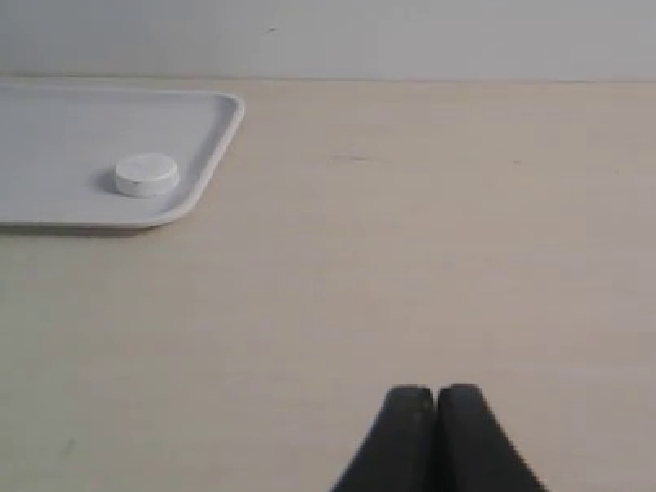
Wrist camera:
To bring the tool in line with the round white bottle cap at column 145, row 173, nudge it left.
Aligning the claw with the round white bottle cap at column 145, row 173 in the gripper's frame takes 0.180 metres left and 0.079 metres down.
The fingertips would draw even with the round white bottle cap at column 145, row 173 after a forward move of 0.404 metres.
